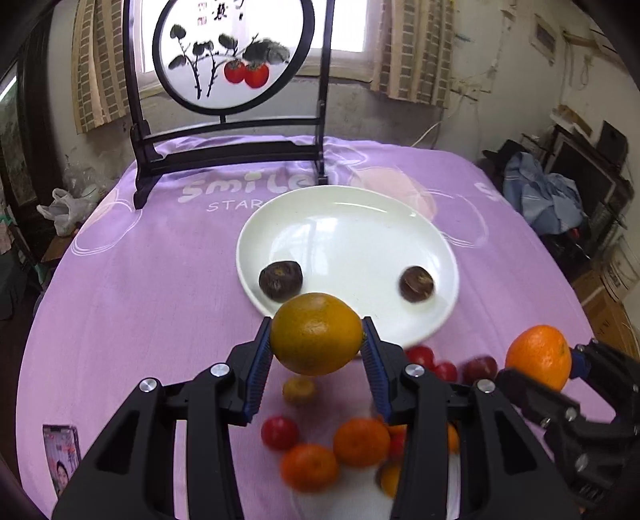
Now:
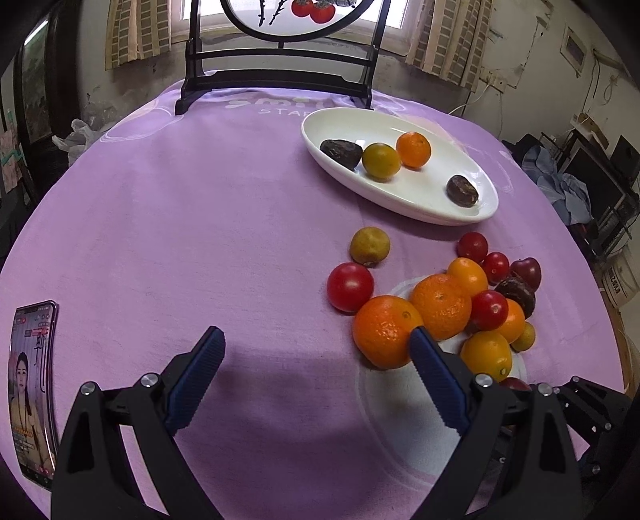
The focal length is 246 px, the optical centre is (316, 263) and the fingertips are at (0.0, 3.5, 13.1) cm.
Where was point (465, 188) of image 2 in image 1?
[417, 283]
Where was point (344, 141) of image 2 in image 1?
[282, 264]
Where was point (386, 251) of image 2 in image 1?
[314, 394]
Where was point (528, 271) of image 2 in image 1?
[482, 371]
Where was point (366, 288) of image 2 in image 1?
[292, 436]
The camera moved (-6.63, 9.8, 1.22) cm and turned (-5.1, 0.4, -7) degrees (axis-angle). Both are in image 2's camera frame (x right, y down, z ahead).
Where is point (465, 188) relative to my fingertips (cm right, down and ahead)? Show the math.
Same point in image 1: (417, 283)
Lens distortion: too large to triangulate
Depth ≈ 23.5 cm
Right of the camera ≈ 17.0 cm
Down from the camera ≈ -8.6 cm
Offset = (right, down, depth) - fingertips = (17.0, -8.6, 23.5) - (0.0, 3.5, 13.1) = (17.0, -12.1, 10.4) cm
If I closed now, would that point be between the fingertips? no
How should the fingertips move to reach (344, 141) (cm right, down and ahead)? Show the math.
Same point in image 1: (282, 264)
Lens distortion: too large to triangulate
Depth ≈ 23.7 cm
Right of the camera ≈ 2.9 cm
Down from the camera ≈ -12.9 cm
Offset = (right, down, depth) - fingertips = (2.9, -12.9, 23.7) - (0.0, 3.5, 13.1) = (2.9, -16.4, 10.6) cm
If I closed now, would that point be between the fingertips? no
